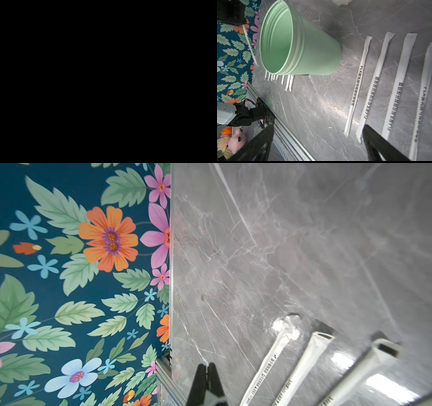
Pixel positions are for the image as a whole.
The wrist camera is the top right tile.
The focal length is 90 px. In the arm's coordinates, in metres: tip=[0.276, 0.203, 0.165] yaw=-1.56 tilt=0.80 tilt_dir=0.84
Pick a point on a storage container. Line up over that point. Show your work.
Storage container: pixel (307, 48)
Going straight down, the gripper lands at: (354, 104)
Error right in the image: about -0.035 m
Error up in the image: about 0.095 m
Image right, in the arm's axes = (cos(yaw), sin(yaw)) = (cos(-1.56), sin(-1.56)) = (0.011, -1.000)
Image up, in the arm's axes = (-sin(yaw), cos(yaw)) = (1.000, 0.011)
Move = error right * image right + error up * image up = -0.035 * (0.011, -1.000) + 0.095 * (1.000, 0.011) = (0.095, 0.036) m
Target = tip + move = (0.276, 0.203) + (0.095, 0.036) = (0.371, 0.239) m
Length of the move = sqrt(0.095^2 + 0.036^2) = 0.102 m
Already lined up (within 0.02 m)? 0.102 >= 0.02, so no
